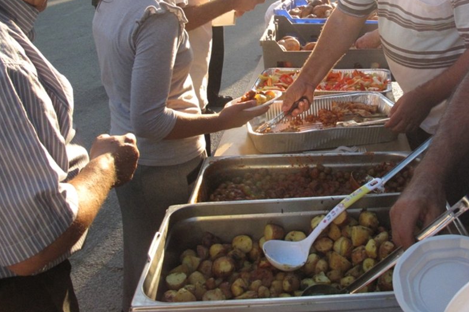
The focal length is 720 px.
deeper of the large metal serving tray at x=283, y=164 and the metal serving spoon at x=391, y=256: the large metal serving tray
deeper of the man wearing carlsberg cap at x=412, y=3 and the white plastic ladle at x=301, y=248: the man wearing carlsberg cap
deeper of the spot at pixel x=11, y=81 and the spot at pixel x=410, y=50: the spot at pixel x=410, y=50
